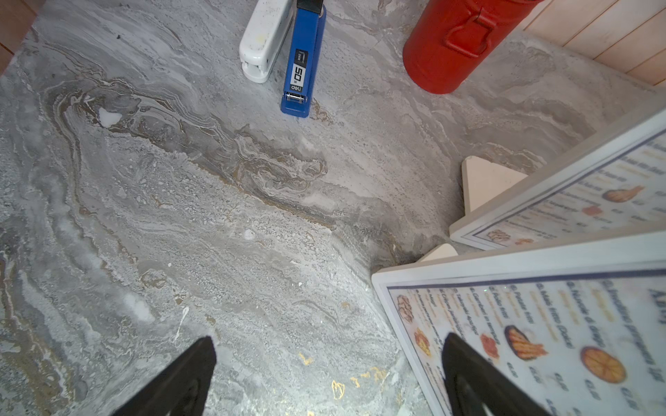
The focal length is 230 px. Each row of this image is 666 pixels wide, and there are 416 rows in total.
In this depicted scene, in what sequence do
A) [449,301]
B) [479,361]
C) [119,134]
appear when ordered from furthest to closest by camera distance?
[119,134], [449,301], [479,361]

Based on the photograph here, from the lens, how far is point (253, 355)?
22.0cm

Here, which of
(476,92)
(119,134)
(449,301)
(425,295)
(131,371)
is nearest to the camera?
(449,301)

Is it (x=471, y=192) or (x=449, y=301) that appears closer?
(x=449, y=301)

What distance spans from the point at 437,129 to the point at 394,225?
0.437 feet

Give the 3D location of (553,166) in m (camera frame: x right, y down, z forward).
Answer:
(0.168, -0.032, 0.172)

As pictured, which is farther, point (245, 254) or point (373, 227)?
point (373, 227)

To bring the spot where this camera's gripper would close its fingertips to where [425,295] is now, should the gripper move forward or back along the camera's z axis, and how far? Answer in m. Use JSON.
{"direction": "forward", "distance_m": 0.076}

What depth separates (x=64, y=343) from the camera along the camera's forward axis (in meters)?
0.198

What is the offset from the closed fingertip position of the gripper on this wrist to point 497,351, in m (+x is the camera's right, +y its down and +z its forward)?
(0.095, 0.022, 0.034)

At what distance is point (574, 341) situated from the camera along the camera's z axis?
99mm

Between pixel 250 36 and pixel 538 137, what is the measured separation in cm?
38.8

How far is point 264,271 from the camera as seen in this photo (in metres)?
0.235

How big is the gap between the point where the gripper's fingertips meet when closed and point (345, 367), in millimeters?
167

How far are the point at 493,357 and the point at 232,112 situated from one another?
0.969 ft

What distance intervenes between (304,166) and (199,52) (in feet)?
0.550

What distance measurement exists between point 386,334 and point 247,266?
0.158 metres

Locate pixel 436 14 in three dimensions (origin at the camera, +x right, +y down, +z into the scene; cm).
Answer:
(11.2, -19.0, 23.9)

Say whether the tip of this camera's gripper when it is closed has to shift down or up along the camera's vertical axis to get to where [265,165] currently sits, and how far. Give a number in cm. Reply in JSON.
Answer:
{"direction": "up", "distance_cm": 9.8}

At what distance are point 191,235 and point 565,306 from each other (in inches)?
10.56

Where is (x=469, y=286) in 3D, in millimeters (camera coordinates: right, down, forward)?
(83, 40, 136)

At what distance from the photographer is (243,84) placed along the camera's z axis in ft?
0.865

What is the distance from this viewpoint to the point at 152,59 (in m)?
0.251

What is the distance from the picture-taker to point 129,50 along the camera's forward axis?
24.9 centimetres

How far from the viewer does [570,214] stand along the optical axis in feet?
0.608

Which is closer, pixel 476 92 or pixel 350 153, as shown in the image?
pixel 350 153

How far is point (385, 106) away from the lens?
0.951 feet
